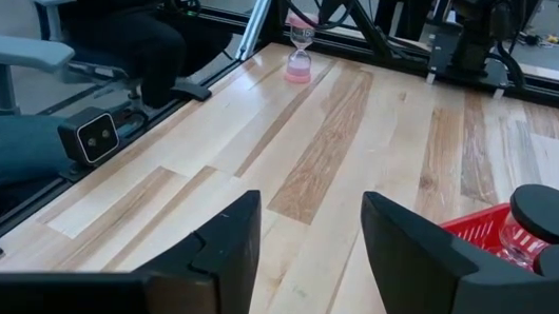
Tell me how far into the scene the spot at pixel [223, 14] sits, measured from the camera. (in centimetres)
Approximately 72.6 cm.
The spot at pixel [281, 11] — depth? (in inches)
Approximately 25.3 in.
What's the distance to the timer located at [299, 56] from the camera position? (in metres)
Approximately 0.541 m.
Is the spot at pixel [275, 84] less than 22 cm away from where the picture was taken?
Nope.
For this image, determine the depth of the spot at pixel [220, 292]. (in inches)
Approximately 2.5 in.
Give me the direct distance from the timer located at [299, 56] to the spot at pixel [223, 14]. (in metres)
Approximately 0.281 m.
